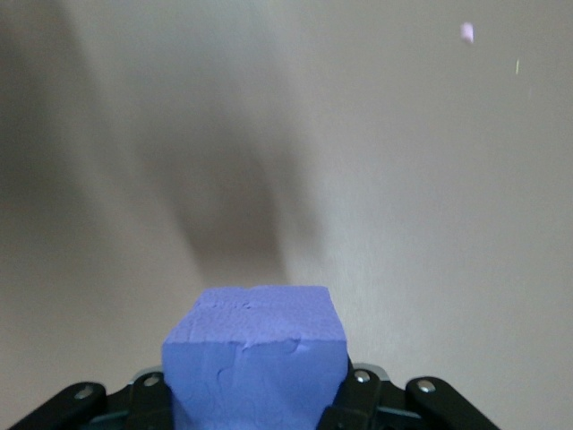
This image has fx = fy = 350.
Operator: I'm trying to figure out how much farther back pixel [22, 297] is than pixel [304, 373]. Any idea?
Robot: 16.6 cm
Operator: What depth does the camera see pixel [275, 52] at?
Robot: 25.9 cm
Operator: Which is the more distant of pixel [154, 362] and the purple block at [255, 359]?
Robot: pixel [154, 362]
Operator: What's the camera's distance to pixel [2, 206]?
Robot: 26.7 cm
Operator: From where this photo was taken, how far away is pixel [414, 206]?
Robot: 26.8 cm
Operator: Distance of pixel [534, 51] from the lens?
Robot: 25.8 cm
